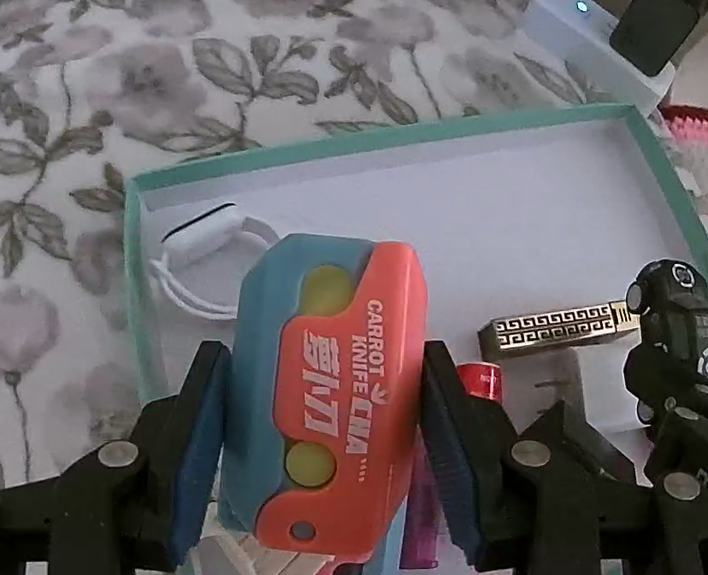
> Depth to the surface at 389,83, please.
about 29.2 cm
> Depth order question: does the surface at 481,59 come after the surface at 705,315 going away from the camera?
yes
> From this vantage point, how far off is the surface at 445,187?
about 26.7 cm
